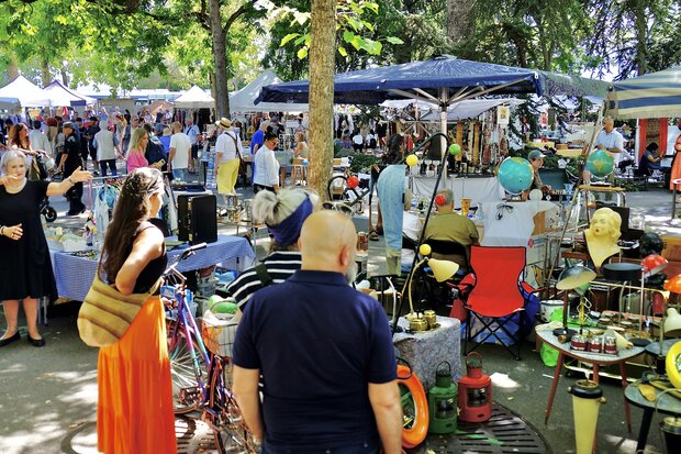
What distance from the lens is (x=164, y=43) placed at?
63.6 feet

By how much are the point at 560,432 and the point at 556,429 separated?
0.06m

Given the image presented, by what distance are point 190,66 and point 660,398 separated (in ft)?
81.4

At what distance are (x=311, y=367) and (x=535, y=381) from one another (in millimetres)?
3841

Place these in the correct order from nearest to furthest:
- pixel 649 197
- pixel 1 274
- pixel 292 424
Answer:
pixel 292 424
pixel 1 274
pixel 649 197

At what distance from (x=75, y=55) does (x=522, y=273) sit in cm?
4397

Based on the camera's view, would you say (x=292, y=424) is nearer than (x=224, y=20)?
Yes

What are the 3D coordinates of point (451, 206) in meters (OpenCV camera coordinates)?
(1.11, -0.21, 7.28)

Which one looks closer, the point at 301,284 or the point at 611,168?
the point at 301,284

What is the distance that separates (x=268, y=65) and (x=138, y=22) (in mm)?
5083

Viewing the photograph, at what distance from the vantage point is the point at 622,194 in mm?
9031

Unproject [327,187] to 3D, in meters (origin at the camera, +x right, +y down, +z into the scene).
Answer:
(-0.10, -0.32, 5.92)

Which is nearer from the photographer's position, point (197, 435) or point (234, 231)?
point (197, 435)

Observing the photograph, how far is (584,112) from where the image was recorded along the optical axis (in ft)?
90.6

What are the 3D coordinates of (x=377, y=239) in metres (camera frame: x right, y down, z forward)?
(0.57, 0.19, 11.27)

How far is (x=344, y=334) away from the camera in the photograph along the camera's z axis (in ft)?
7.44

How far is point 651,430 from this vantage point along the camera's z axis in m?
4.75

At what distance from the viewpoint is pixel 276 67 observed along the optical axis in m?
22.1

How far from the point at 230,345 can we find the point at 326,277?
1929 millimetres

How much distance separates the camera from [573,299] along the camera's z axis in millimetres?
6648

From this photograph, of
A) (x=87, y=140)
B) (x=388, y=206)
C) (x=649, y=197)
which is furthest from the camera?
(x=87, y=140)

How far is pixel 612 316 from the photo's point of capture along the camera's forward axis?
222 inches

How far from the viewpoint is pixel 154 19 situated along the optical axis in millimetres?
19078
